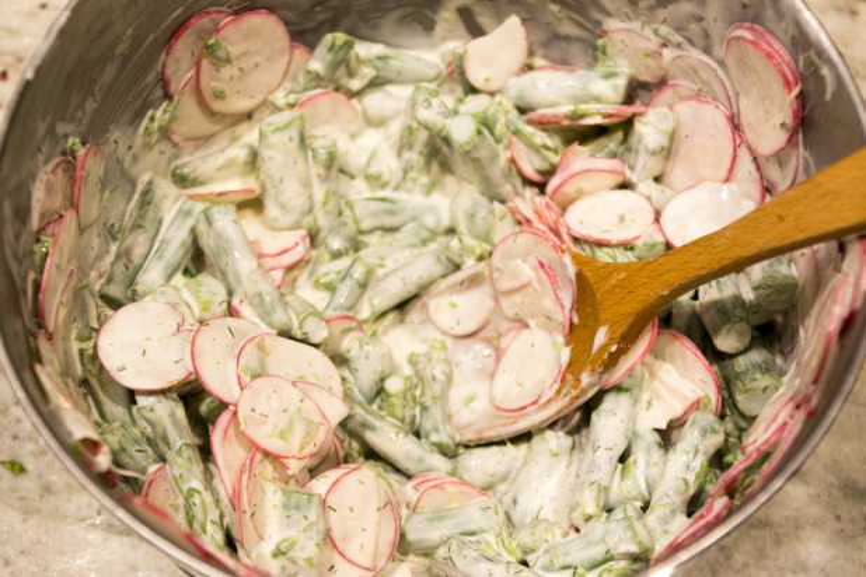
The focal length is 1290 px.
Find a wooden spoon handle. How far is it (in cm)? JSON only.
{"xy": [770, 230], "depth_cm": 35.8}
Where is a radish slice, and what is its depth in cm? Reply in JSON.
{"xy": [764, 87], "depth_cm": 42.1}
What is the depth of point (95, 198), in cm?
41.9
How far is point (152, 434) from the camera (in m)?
0.400
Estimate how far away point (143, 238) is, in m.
0.441
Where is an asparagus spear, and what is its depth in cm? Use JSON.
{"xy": [184, 464], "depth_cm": 38.8}
